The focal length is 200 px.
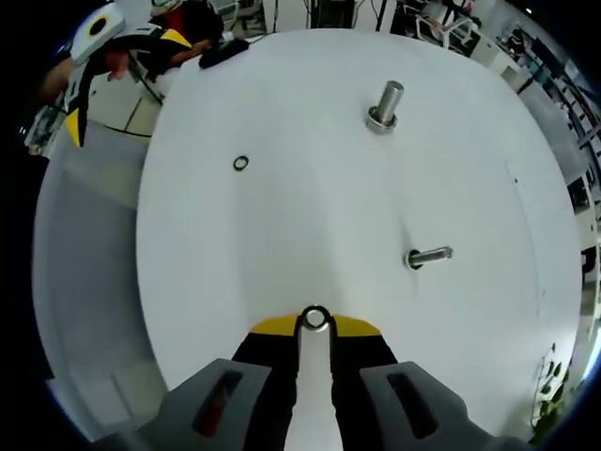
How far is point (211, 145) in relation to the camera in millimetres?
208

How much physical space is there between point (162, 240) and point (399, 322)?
26.1cm

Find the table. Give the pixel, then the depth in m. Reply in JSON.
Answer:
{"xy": [281, 235], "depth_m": 0.180}

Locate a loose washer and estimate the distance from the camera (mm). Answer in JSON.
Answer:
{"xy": [241, 163], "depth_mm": 200}

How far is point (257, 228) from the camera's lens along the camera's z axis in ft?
0.598

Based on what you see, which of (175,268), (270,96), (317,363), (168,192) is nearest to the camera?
(317,363)

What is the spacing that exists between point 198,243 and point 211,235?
0.017 m

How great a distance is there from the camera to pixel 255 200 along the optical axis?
189 mm

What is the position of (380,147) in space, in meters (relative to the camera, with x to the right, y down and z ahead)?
(0.083, -0.095, 0.203)

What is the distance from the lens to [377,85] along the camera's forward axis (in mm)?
233

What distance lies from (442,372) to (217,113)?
433 millimetres

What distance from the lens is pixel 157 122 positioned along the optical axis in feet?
0.753

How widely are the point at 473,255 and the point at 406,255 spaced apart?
0.324 ft

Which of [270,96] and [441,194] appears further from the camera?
[270,96]

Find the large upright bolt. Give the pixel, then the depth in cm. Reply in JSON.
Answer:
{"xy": [383, 106], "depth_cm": 17.1}

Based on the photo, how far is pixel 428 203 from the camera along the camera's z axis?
18.6 centimetres

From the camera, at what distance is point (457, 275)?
0.167m

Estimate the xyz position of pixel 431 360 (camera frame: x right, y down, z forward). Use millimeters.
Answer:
(130, 137, 146)

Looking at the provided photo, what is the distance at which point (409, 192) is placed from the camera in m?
0.189

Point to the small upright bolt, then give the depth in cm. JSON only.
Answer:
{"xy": [428, 256], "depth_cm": 14.0}

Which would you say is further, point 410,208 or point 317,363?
point 410,208
